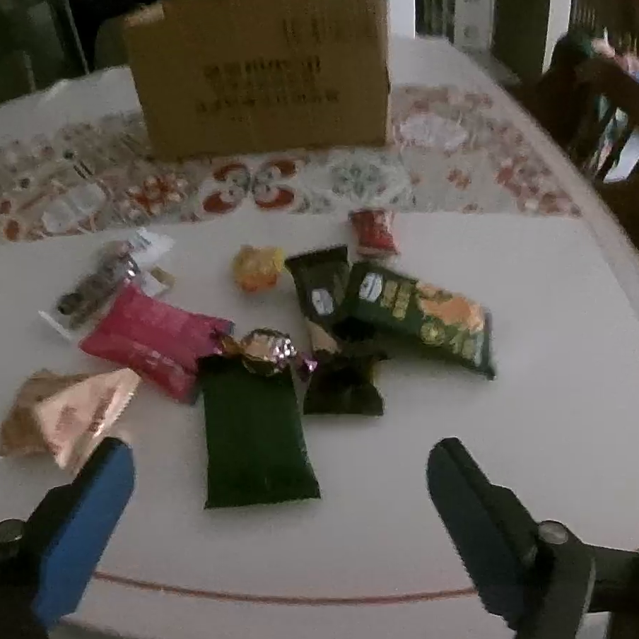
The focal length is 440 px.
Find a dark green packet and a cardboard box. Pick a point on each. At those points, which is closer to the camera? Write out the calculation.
Dark green packet: pixel (252, 421), depth ≈ 21.2 cm
Cardboard box: pixel (283, 67), depth ≈ 33.2 cm
Compare the depths: 21.2 < 33.2
Closer to the camera: dark green packet
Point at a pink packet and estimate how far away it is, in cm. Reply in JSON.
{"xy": [146, 335], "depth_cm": 24.1}
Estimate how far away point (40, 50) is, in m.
1.422
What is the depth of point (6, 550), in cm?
6.2
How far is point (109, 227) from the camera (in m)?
0.354
